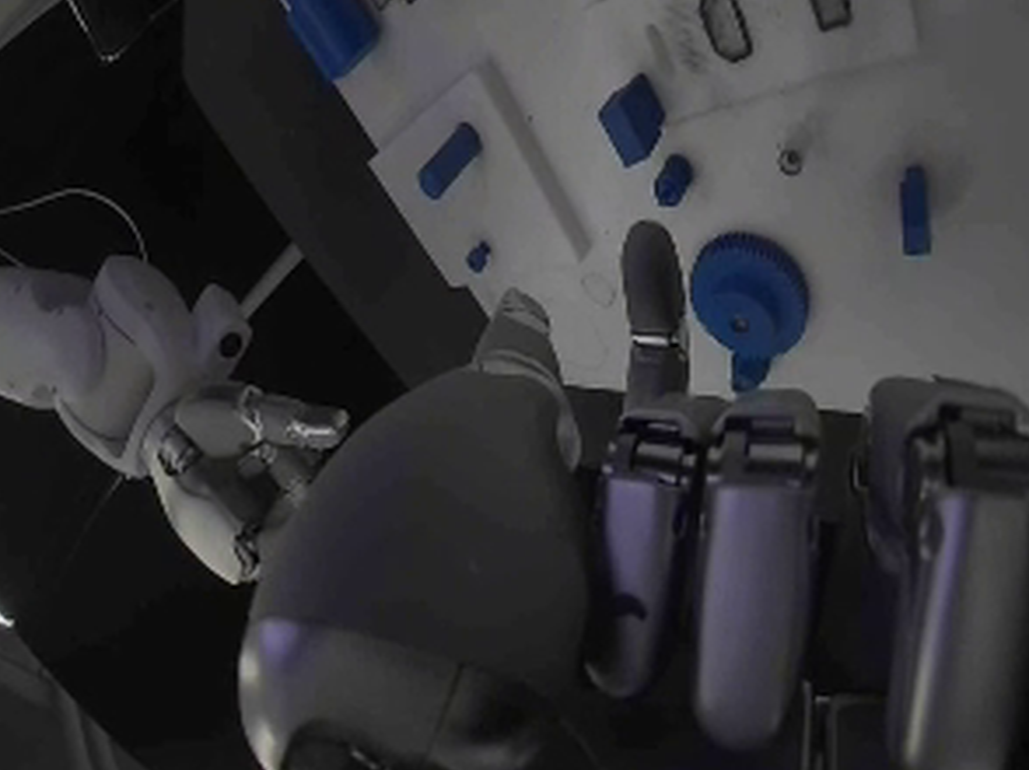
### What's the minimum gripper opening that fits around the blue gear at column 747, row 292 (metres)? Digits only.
0.048

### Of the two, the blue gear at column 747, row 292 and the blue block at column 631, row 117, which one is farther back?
blue gear

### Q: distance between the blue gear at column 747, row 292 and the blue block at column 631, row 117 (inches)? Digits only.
3.1

